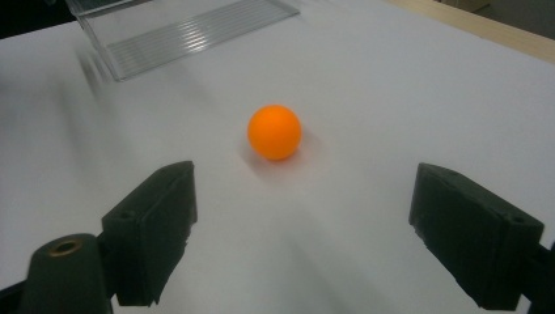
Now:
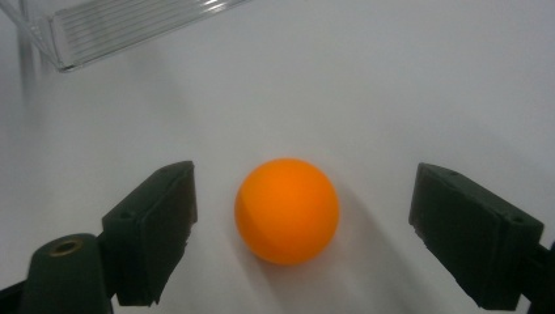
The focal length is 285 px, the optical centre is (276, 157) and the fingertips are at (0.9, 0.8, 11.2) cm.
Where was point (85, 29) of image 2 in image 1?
[129, 55]
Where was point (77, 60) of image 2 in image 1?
[128, 74]
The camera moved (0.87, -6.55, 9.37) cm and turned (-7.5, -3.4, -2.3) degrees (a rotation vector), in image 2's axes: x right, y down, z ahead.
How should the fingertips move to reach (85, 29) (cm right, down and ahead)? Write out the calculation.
Match in image 1: (129, 55)
Lens distortion: small
With the camera's turn undone = (129, 55) rotated by (7.5, 3.4, 2.3) degrees = (147, 8)
Shift in x = 147 - 85 = 62 px
Pixels from centre = 147 - 276 = -129 px
Depth = (focal length · move right - pixels from centre · move ahead) / shift = (285 · 0.87 - (-129) · 9.37) / 62 = (247.95 - (-1208.73)) / 62 = 1456.68 / 62 = 23.5 cm
Right of the camera ≈ -15.9 cm
Down from the camera ≈ -10.7 cm
From the fingertips = (right, down, depth) - fingertips = (-15.9, -10.7, 23.5) - (0.9, 0.8, 11.2) = (-16.8, -11.5, 12.3) cm
If I closed now, would that point be between the fingertips? no
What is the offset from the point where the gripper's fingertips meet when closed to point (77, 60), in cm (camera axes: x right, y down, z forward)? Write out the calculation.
Match in image 1: (128, 74)
Lens distortion: small
With the camera's turn undone = (128, 74) rotated by (7.5, 3.4, 2.3) degrees = (146, 29)
Shift in x = 146 - 77 = 69 px
Pixels from centre = 146 - 276 = -130 px
Depth = (focal length · move right - pixels from centre · move ahead) / shift = (285 · 0.87 - (-130) · 9.37) / 69 = (247.95 - (-1218.1)) / 69 = 1466.05 / 69 = 21.2 cm
Right of the camera = (x - centre x) · depth / focal length = (77 - 276) · 21.2 / 285 = -14.8 cm
Down from the camera = (y - centre y) · depth / focal length = (60 - 157) · 21.2 / 285 = -7.2 cm
From the fingertips = (right, down, depth) - fingertips = (-14.8, -7.2, 21.2) - (0.9, 0.8, 11.2) = (-15.7, -8.0, 10.0) cm
If I closed now, would that point be between the fingertips? no
